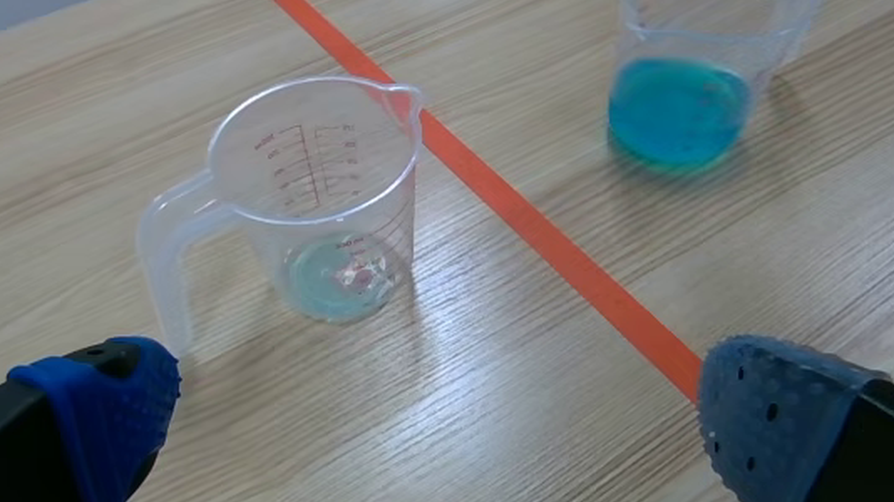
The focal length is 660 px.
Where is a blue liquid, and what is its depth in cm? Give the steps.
Pixel: (677, 111)
Opposite edges: (610, 112), (747, 112)
Apparent span = 747 - 610 = 137 px
Real span: about 7.2 cm
Depth = focal length * real span / apparent span = 660 * 7.2 / 137 = 34.7 cm
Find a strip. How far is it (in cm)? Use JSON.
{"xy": [662, 348], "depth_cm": 31.8}
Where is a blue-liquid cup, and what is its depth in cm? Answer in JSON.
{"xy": [719, 15], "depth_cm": 37.3}
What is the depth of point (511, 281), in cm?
34.9
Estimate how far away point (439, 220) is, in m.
0.380
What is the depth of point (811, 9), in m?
0.322
